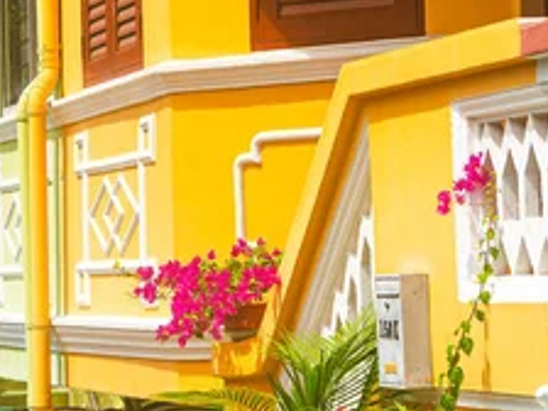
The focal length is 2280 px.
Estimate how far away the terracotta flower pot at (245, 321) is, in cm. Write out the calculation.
Endpoints: (226, 339), (265, 303)
Physical size ≈ 22.8 cm
Size in pixels = √((265 - 226)² + (339 - 303)²) = 53 px
Depth = focal length × physical size / size in pixels = 2280 × 22.8 / 53 = 980.8 cm
